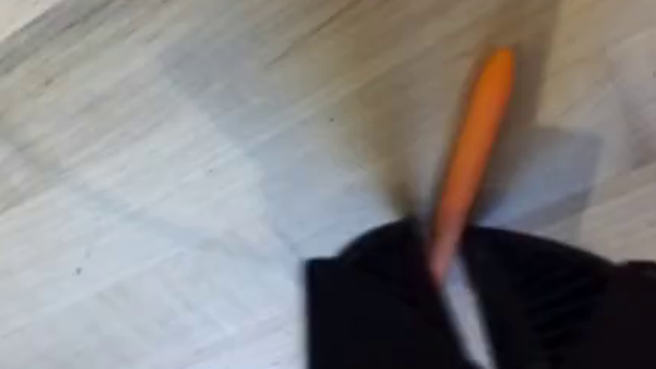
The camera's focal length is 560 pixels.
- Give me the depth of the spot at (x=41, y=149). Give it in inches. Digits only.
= 7.5
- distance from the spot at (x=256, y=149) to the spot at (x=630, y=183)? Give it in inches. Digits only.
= 5.1
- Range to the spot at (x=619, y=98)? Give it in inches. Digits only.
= 7.2
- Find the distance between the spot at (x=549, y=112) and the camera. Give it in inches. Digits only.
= 7.3
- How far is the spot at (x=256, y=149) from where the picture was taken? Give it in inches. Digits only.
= 7.5
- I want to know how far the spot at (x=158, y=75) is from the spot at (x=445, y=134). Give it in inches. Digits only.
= 3.7
